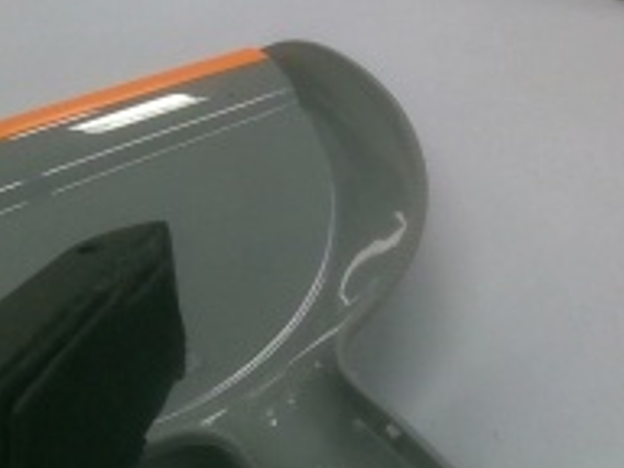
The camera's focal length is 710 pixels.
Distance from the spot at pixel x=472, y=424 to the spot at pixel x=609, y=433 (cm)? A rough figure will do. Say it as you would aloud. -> Three centimetres
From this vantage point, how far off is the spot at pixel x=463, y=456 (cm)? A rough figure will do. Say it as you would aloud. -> Sixteen centimetres
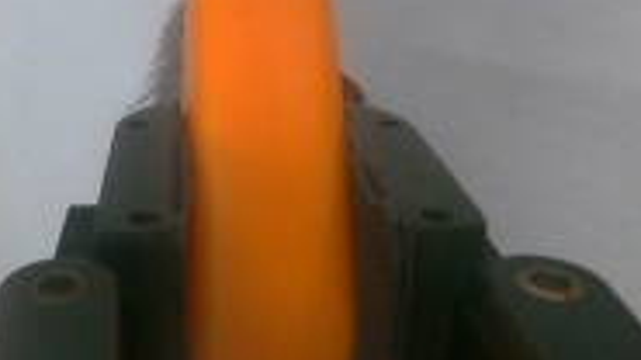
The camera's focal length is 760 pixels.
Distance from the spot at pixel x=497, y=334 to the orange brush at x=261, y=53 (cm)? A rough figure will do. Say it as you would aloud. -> Four centimetres
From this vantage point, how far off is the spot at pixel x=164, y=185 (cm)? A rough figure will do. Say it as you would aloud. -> Eight centimetres
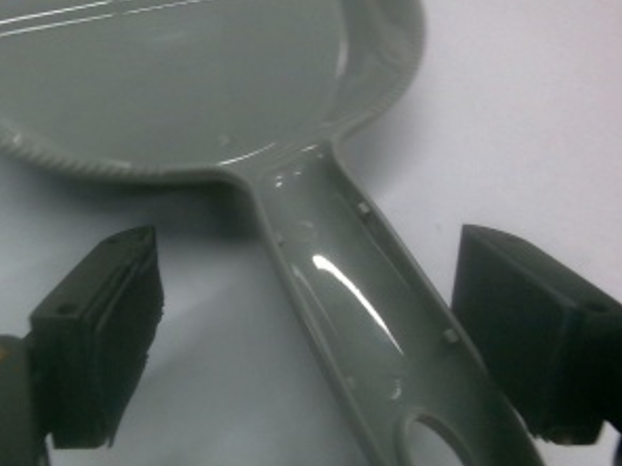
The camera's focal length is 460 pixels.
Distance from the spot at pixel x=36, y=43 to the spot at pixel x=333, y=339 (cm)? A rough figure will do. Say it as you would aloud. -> Fifteen centimetres
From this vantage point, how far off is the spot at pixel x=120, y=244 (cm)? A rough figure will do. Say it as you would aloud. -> Eight centimetres
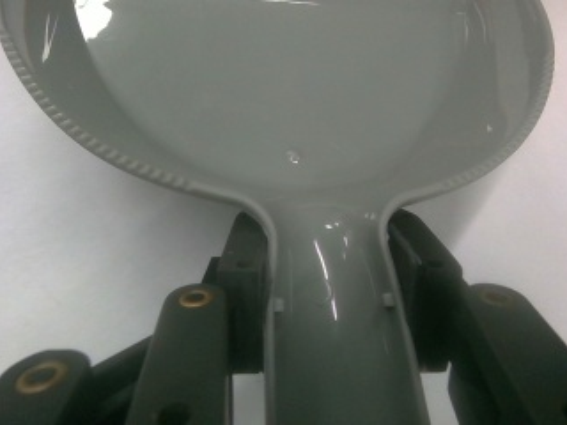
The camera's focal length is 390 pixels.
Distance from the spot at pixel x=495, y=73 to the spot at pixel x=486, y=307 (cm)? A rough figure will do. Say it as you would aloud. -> Ten centimetres
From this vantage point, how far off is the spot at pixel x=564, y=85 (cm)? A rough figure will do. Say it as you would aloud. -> Twenty-two centimetres
